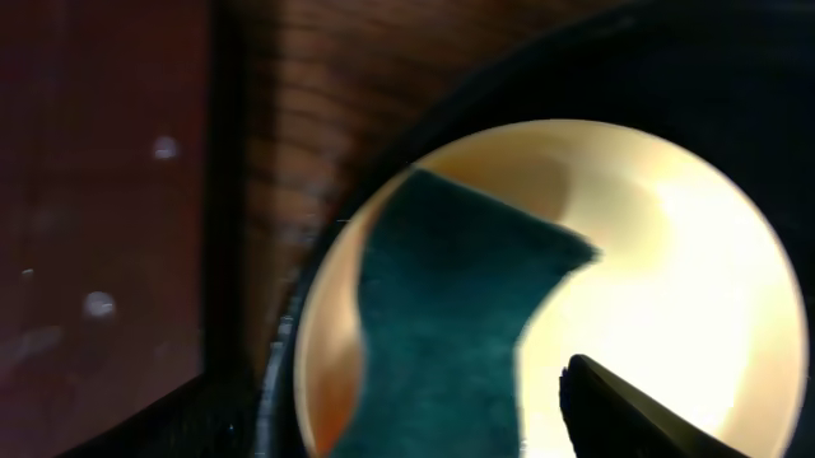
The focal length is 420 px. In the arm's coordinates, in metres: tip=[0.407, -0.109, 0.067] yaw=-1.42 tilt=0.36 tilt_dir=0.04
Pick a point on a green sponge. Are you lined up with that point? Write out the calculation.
Green sponge: at (465, 260)
Where the gripper would land: (400, 298)
Error right in the image ≈ 0.025 m
Error up in the image ≈ 0.015 m
Image right, in the arm's axes = (cos(yaw), sin(yaw)) = (cos(-1.42), sin(-1.42)) = (0.150, -0.989)
Image up, in the arm's axes = (-sin(yaw), cos(yaw)) = (0.989, 0.150)
Move = error right · image right + error up · image up = 0.025 · (0.150, -0.989) + 0.015 · (0.989, 0.150) = (0.019, -0.022) m
Target = tip + move = (0.407, -0.109) + (0.019, -0.022) = (0.426, -0.131) m
Length of the move = √(0.019² + (-0.022)²) = 0.029 m
Lined up (within 0.02 m)? 0.029 ≥ 0.02, so no
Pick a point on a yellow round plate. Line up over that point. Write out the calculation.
Yellow round plate: at (680, 311)
Where the gripper would land: (400, 298)
Error right in the image ≈ 0.113 m
Error up in the image ≈ -0.004 m
Image right, in the arm's axes = (cos(yaw), sin(yaw)) = (cos(-1.42), sin(-1.42)) = (0.150, -0.989)
Image up, in the arm's axes = (-sin(yaw), cos(yaw)) = (0.989, 0.150)
Move = error right · image right + error up · image up = 0.113 · (0.150, -0.989) + (-0.004) · (0.989, 0.150) = (0.013, -0.112) m
Target = tip + move = (0.407, -0.109) + (0.013, -0.112) = (0.420, -0.221) m
Length of the move = √(0.013² + (-0.112)²) = 0.113 m
Lined up to begin with (within 0.02 m)? 0.113 ≥ 0.02, so no
